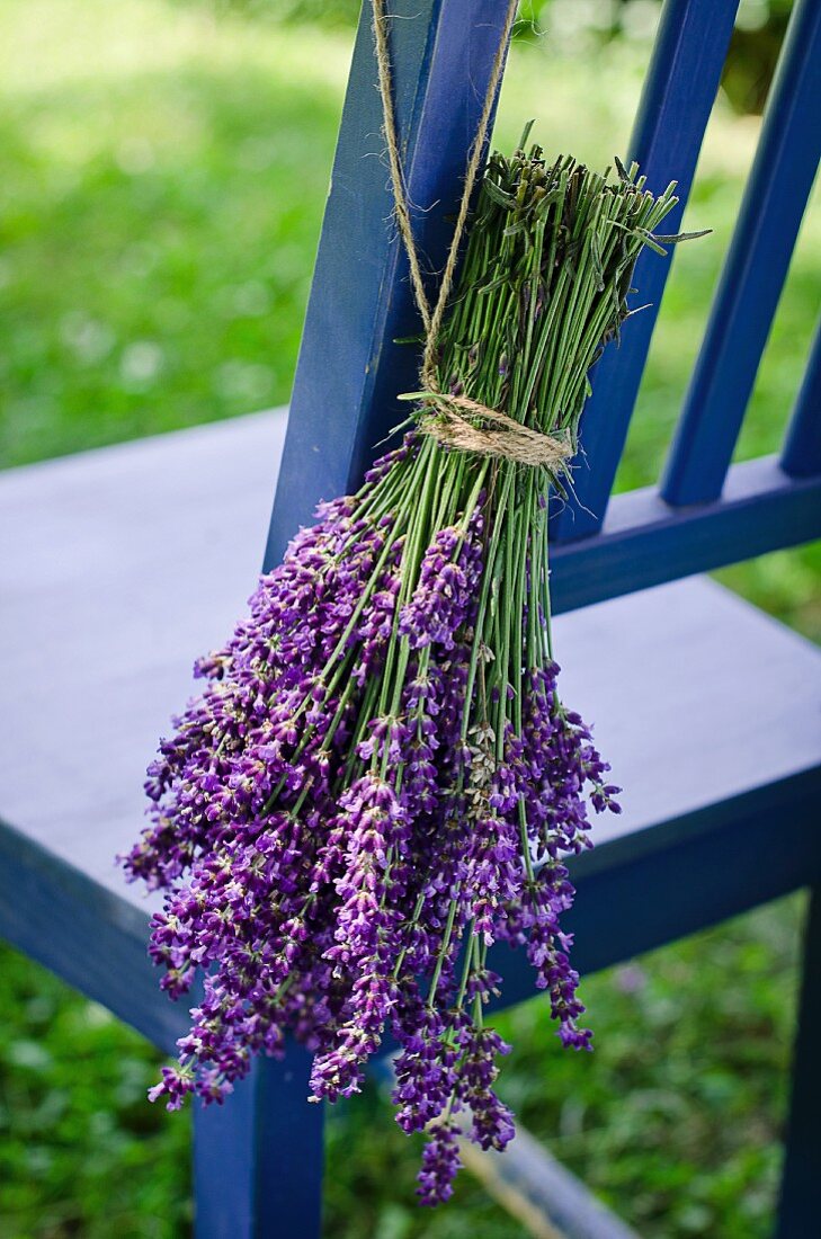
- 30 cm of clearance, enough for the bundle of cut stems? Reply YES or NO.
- YES
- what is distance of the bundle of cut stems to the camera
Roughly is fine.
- 64 cm
